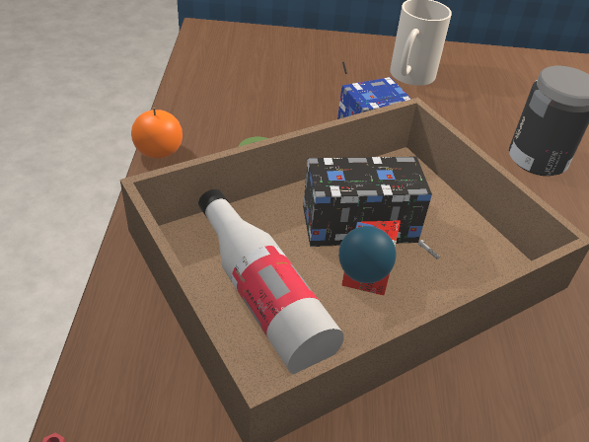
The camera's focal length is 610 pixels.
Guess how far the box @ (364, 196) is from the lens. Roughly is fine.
Roughly 65 cm from the viewpoint.
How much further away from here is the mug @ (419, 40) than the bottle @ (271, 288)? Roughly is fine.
Close to 35 cm.
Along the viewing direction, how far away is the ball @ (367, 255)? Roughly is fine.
Estimated at 58 cm.
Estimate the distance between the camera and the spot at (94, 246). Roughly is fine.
159 cm, roughly.
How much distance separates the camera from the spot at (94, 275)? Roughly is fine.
Estimated at 65 cm.
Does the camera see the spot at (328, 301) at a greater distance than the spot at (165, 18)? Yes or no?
No.
